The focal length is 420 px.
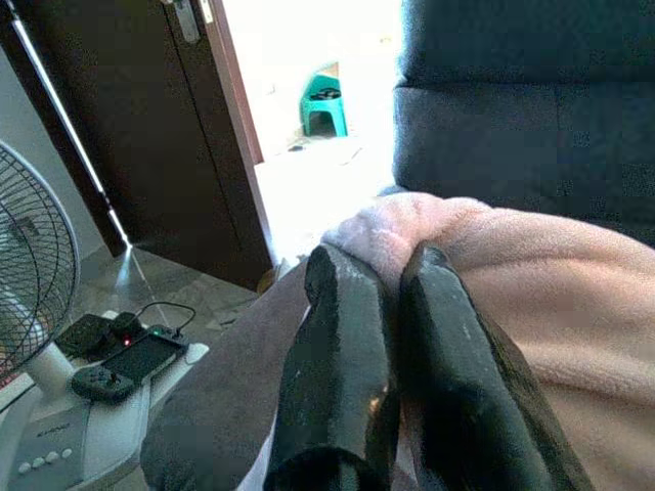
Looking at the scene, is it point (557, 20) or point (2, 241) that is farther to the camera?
point (557, 20)

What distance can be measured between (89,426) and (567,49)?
0.866 metres

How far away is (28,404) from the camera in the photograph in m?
0.644

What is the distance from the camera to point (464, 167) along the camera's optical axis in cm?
64.6

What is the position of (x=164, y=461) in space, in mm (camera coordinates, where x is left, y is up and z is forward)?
(154, -212, 387)

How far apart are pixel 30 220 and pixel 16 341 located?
14.0 cm

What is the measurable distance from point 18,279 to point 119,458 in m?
0.303

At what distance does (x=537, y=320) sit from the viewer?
0.302 ft

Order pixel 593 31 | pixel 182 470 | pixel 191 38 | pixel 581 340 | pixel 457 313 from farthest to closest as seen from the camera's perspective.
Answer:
pixel 191 38 → pixel 593 31 → pixel 182 470 → pixel 581 340 → pixel 457 313

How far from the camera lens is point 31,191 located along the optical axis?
16.57 inches

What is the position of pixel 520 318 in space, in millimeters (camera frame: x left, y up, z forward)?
(-44, -18, 93)

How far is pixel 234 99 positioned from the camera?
1058 mm

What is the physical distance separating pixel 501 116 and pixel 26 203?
2.041ft

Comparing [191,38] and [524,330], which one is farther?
[191,38]

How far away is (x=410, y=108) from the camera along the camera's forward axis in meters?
0.704

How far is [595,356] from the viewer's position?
0.085 metres

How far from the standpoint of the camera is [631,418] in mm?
80

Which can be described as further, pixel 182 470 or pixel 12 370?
pixel 12 370

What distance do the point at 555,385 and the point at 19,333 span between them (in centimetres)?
54.4

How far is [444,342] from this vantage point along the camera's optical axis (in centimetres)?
6.0

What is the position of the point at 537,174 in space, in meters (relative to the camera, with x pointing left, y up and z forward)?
(-0.307, 0.092, 0.599)

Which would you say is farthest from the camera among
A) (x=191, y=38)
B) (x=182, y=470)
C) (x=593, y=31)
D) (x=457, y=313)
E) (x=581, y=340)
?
(x=191, y=38)

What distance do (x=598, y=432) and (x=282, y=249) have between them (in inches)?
46.68
